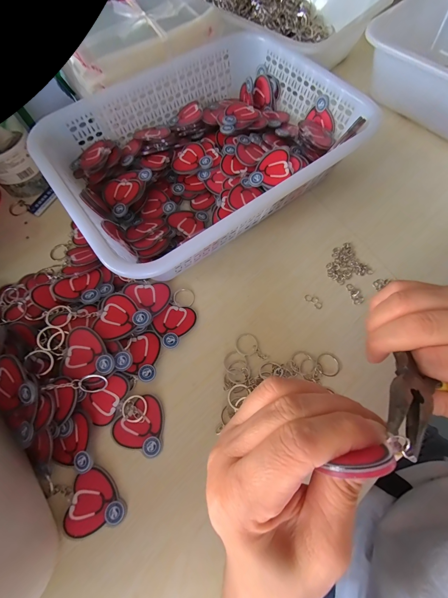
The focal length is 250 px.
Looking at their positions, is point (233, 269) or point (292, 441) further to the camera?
point (233, 269)

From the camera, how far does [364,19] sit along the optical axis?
1.488ft

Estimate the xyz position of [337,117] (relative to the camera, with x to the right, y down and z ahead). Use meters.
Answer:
(0.148, -0.238, 0.333)

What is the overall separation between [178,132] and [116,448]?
0.41 m

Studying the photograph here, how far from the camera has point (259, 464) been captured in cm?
9.8

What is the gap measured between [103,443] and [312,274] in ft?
0.94

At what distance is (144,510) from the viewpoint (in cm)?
22.8

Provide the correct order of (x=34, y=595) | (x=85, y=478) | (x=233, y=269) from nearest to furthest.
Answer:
(x=34, y=595), (x=85, y=478), (x=233, y=269)

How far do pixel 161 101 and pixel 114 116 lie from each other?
0.07m

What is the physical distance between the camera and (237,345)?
279 millimetres

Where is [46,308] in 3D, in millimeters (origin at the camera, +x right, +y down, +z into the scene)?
(-189, 10, 270)

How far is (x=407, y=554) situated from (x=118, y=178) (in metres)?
0.49

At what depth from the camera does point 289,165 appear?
312mm

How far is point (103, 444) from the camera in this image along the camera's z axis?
0.24 metres

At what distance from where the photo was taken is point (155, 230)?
12.03 inches

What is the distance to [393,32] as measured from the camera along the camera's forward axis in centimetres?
47.9

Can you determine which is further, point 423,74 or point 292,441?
point 423,74

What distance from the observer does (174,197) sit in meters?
0.35

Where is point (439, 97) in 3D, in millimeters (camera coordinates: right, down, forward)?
(289, -270, 342)

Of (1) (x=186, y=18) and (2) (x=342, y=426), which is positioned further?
(1) (x=186, y=18)

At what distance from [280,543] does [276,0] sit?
0.74 metres

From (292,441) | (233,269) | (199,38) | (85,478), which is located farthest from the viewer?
(199,38)

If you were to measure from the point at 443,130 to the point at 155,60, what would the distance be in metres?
0.42
